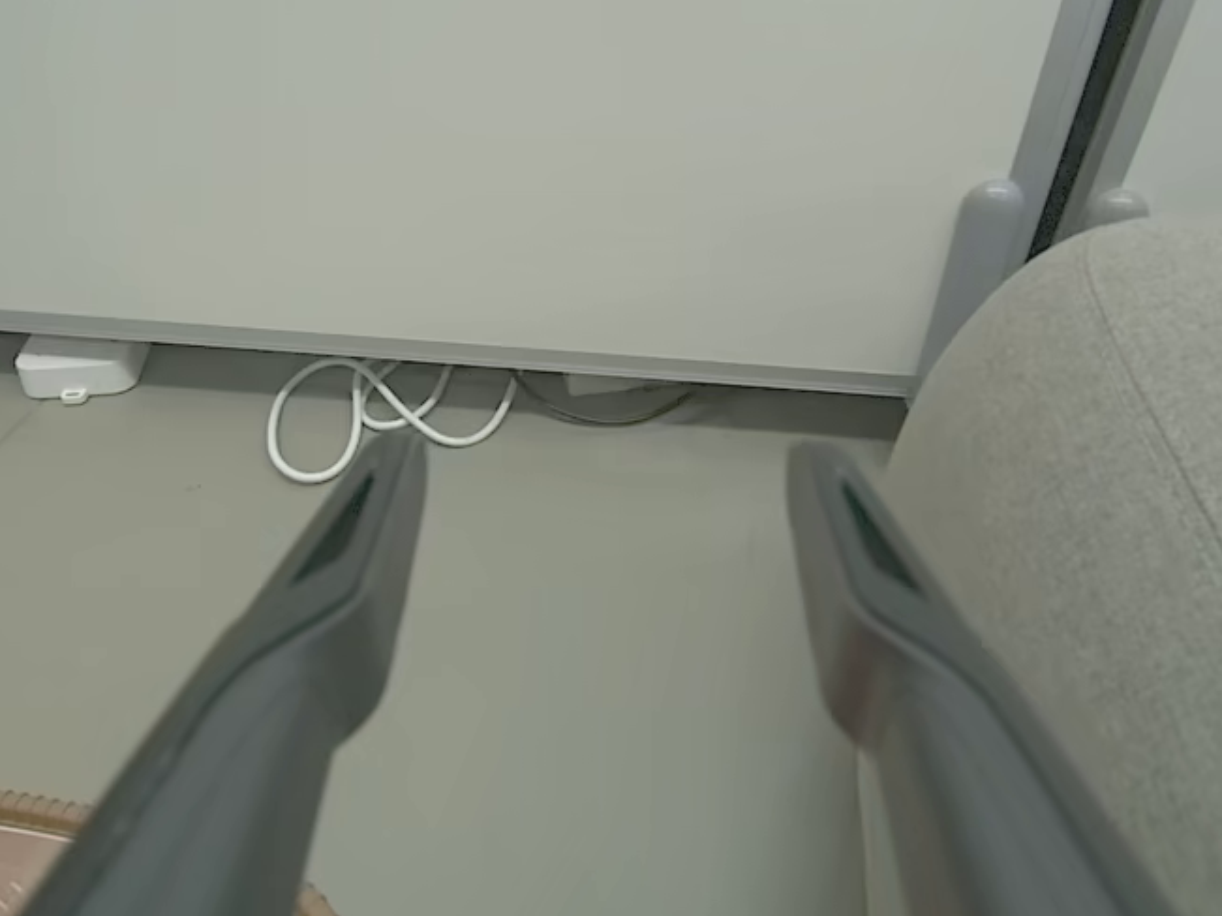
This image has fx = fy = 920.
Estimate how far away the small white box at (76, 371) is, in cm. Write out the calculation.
Physical size ≈ 9.9 cm
Edges: (15, 368), (139, 375)
Size in the image = sqrt((139 - 15)^2 + (375 - 368)^2) = 124 px
Distance from the camera = focal length * physical size / size in the image = 920 * 9.9 / 124 = 73.5 cm
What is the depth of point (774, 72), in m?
0.57
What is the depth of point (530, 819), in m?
0.51
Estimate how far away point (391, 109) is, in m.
0.61
